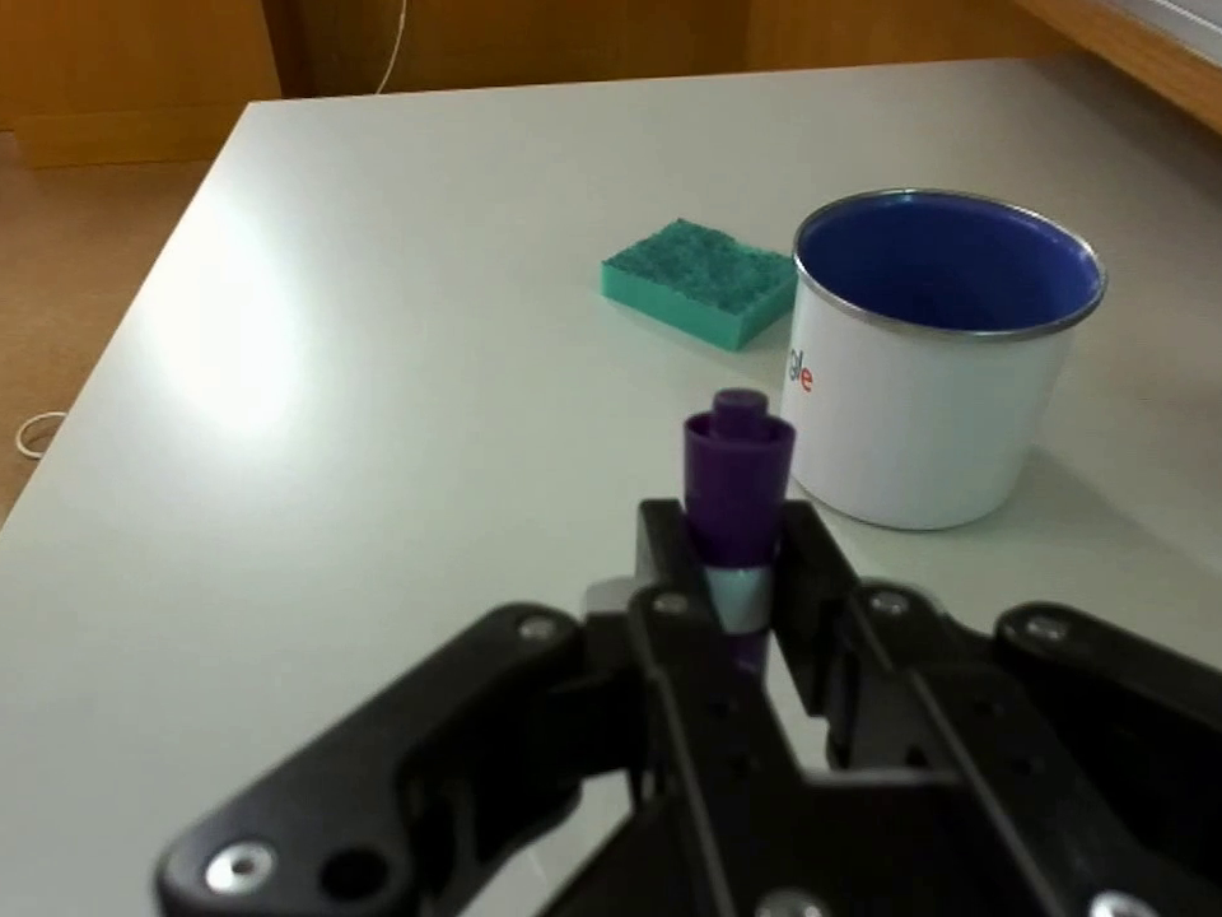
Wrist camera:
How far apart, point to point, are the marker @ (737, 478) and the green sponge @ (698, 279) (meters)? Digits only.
0.319

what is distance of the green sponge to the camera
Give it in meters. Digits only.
0.457

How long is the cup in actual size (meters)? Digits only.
0.130

